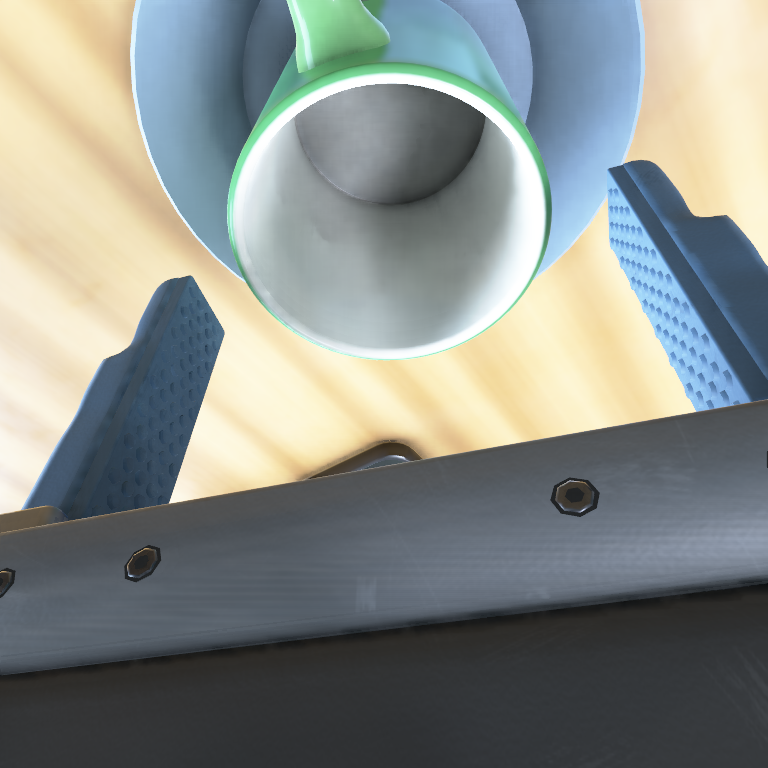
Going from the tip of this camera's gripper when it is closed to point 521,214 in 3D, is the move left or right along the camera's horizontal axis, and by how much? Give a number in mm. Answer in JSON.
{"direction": "right", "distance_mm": 34}

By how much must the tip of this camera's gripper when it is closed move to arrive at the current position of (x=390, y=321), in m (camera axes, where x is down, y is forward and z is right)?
(0.012, 0.033, -0.001)

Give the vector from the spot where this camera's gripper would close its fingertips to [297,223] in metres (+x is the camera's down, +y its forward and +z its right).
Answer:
(-0.020, 0.043, -0.031)

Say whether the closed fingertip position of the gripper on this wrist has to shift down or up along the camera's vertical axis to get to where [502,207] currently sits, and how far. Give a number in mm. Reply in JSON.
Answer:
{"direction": "up", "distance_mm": 22}

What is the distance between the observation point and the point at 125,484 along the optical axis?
0.112m

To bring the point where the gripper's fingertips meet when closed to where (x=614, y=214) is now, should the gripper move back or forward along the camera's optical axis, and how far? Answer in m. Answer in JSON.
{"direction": "back", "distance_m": 0.019}

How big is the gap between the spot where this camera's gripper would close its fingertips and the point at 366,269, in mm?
53

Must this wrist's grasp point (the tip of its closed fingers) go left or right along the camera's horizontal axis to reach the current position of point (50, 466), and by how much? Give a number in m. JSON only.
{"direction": "left", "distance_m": 0.065}

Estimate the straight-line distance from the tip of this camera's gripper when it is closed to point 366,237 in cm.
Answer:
7.0

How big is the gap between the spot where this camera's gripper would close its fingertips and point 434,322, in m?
0.033

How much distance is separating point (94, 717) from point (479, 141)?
211 mm

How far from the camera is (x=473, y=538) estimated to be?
0.062 m

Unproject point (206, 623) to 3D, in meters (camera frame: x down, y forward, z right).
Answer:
(0.025, 0.064, -0.019)

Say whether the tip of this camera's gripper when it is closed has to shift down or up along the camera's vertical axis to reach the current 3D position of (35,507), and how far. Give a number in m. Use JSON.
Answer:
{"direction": "down", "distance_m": 0.053}

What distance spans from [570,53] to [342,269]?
10.1cm

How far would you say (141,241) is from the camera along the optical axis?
10.32 inches

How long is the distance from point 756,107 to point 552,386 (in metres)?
0.149

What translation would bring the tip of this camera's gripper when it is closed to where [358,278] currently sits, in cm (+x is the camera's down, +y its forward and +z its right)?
(-0.3, 4.7, -1.1)

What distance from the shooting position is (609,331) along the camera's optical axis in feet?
0.962

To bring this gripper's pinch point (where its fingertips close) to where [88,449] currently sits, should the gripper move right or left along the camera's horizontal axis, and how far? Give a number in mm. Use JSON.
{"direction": "left", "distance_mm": 58}
